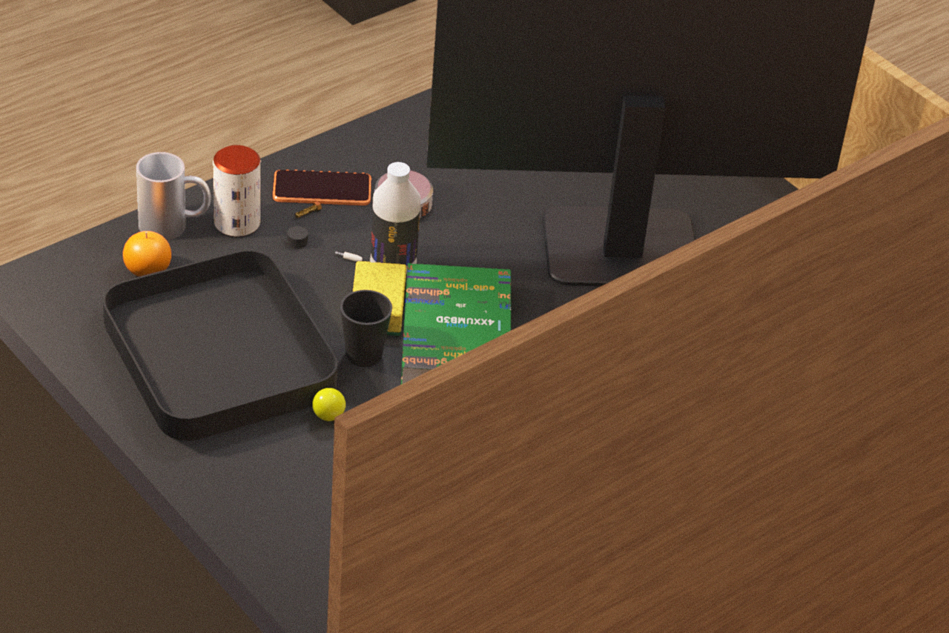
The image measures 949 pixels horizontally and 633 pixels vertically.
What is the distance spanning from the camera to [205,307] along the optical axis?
10.155ft

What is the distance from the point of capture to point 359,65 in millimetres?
5025

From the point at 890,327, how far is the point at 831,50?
0.487m

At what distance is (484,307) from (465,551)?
75.8cm

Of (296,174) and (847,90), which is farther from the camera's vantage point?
(296,174)

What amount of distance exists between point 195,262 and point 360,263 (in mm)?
229

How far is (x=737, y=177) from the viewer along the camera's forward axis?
339.7 centimetres

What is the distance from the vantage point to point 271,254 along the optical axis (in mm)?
3193

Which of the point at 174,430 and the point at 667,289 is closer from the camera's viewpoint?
the point at 667,289

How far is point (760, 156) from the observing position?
314.4cm

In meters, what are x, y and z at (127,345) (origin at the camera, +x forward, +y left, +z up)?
(3.030, 0.469, -0.039)

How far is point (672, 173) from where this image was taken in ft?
10.358

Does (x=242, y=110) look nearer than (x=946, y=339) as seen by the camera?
No

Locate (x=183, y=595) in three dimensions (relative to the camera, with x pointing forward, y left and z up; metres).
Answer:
(2.479, 0.322, -0.309)

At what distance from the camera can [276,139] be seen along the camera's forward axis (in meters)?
4.806

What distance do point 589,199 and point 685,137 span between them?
0.856 feet

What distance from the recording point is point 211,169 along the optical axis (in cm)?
471.6
